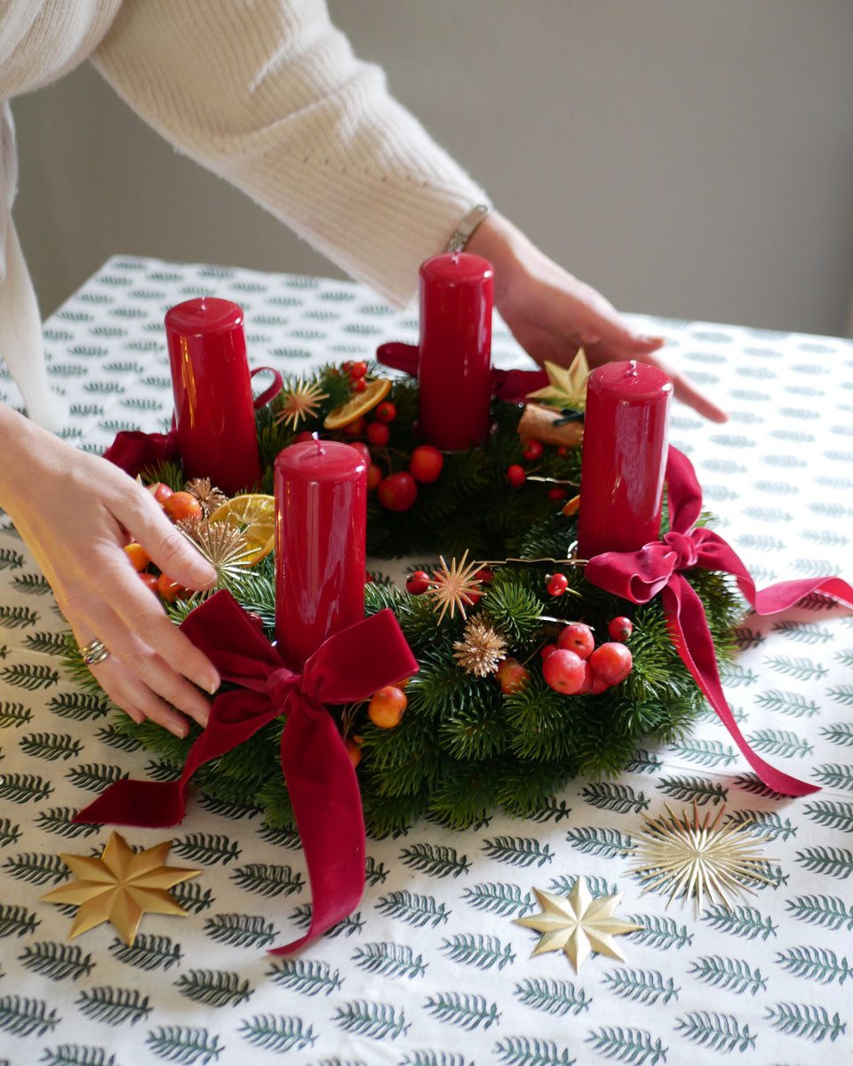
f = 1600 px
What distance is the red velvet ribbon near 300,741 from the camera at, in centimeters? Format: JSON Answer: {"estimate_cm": 96.0}
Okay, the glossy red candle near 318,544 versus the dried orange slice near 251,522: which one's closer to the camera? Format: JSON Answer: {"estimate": "glossy red candle"}
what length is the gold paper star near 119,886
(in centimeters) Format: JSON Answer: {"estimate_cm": 9.4}
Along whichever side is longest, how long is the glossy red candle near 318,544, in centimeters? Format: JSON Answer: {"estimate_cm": 13.5}
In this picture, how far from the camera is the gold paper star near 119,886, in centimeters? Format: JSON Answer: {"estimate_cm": 94.2}
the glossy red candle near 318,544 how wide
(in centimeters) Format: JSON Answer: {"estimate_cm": 5.3}
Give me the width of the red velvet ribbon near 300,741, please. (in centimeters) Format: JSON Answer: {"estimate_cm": 20.9}
